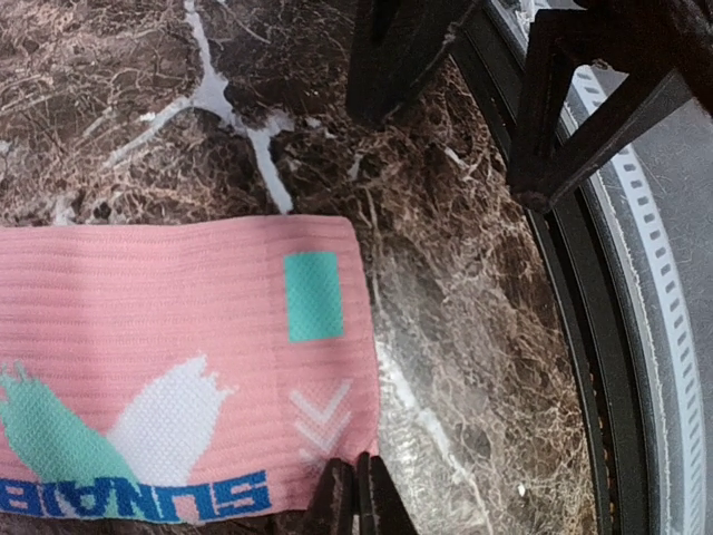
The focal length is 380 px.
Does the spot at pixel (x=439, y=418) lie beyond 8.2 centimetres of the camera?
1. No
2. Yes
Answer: 2.
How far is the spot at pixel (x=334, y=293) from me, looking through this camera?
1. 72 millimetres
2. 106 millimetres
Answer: 2.
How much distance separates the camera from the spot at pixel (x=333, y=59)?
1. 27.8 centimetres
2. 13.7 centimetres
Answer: 2.
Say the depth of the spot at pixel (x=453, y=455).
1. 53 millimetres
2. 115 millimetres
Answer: 2.
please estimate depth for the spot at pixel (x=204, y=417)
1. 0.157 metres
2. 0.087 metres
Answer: 2.
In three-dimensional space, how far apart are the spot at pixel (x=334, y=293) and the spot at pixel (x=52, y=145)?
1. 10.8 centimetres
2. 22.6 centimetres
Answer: 1.
